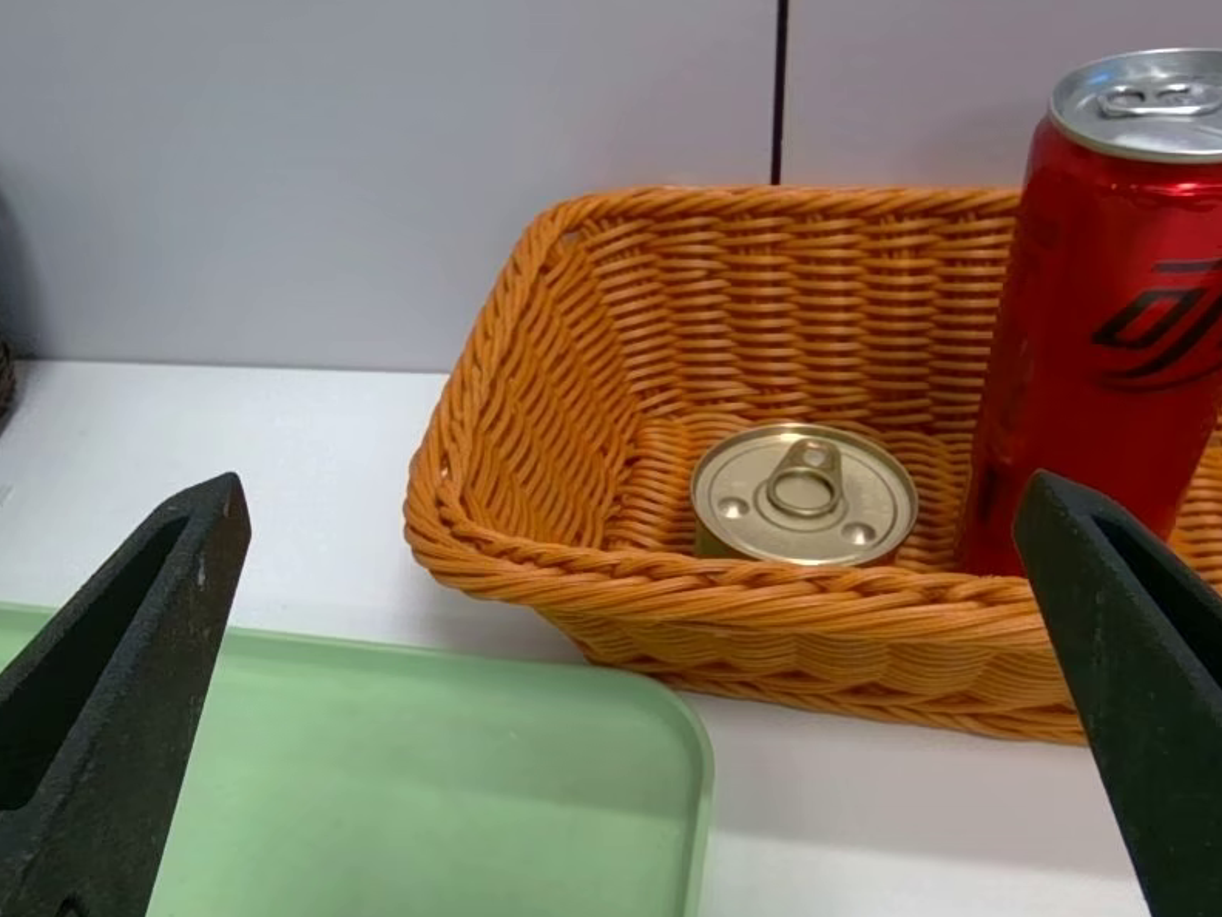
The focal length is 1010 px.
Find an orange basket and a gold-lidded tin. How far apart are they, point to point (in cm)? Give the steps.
Orange basket: at (708, 312), depth ≈ 37.2 cm
Gold-lidded tin: at (804, 493), depth ≈ 30.1 cm
Difference across the image ≈ 7.3 cm
Depth difference = 37.2 - 30.1 = 7.1 cm
Distance = √(difference across the image² + depth difference²) = √(7.3² + 7.1²) = 10.2 cm
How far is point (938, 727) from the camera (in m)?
0.291
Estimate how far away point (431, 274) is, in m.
0.414
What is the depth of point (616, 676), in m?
0.301
